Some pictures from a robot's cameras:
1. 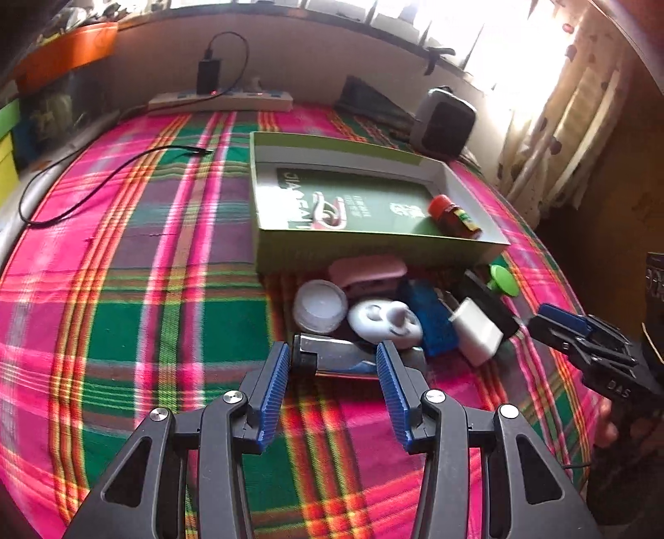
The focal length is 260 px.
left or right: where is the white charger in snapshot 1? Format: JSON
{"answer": "right"}
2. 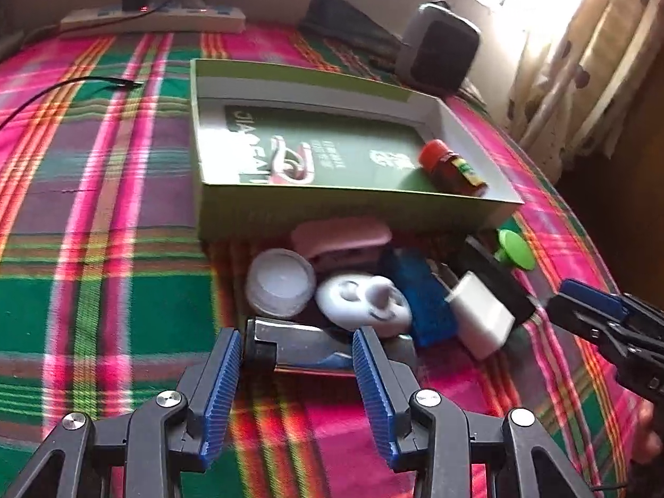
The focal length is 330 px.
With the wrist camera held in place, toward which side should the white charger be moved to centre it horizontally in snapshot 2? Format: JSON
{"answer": "left"}
